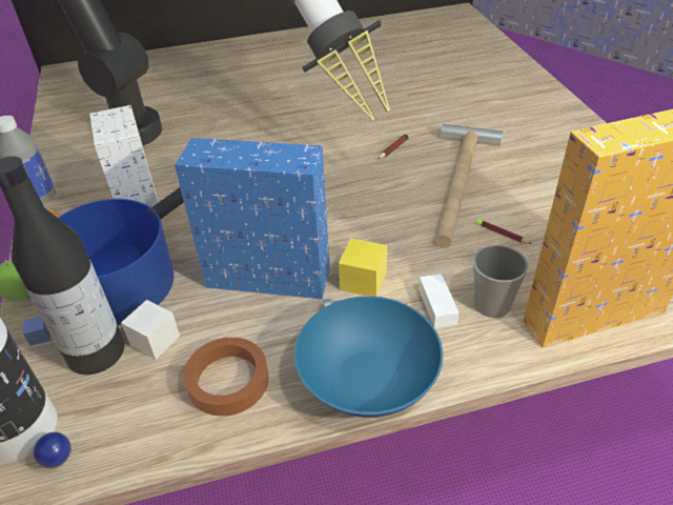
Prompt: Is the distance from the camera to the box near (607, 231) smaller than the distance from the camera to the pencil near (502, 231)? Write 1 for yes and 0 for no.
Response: 1

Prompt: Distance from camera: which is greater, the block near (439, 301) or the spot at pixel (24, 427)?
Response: the block near (439, 301)

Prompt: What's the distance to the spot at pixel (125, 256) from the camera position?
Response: approx. 96.5 centimeters

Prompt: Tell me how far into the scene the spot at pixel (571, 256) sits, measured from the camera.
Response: approx. 70.0 centimeters

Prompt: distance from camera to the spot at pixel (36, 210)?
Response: approx. 66.0 centimeters

